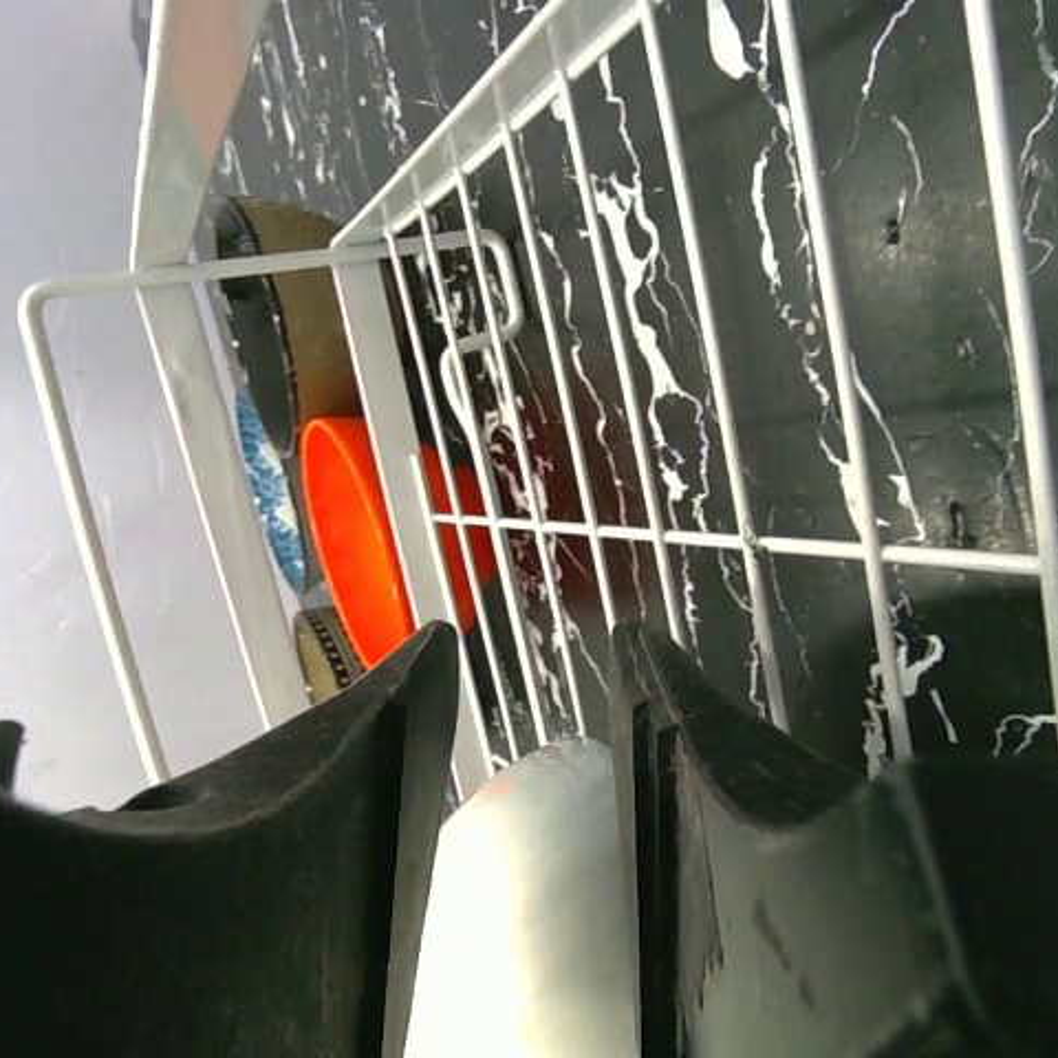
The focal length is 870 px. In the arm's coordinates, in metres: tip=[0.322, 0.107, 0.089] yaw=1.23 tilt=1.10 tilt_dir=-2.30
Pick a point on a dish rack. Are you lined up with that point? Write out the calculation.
Dish rack: pixel (571, 34)
Where the gripper would land if it went straight down: (853, 530)
Offset right in the picture ≈ -0.029 m
Offset up in the picture ≈ 0.090 m
Picture right, in the arm's axes = (cos(yaw), sin(yaw)) = (cos(1.23), sin(1.23)) = (0.334, 0.942)
Picture up, in the arm's axes = (-sin(yaw), cos(yaw)) = (-0.942, 0.334)
Move = offset right × picture right + offset up × picture up = -0.029 × (0.334, 0.942) + 0.090 × (-0.942, 0.334) = (-0.094, 0.003) m
New position = tip + move = (0.322, 0.107) + (-0.094, 0.003) = (0.228, 0.110) m
Distance to move = √((-0.094)² + 0.003²) = 0.094 m
Lined up (within 0.02 m)? 0.094 ≥ 0.02, so no
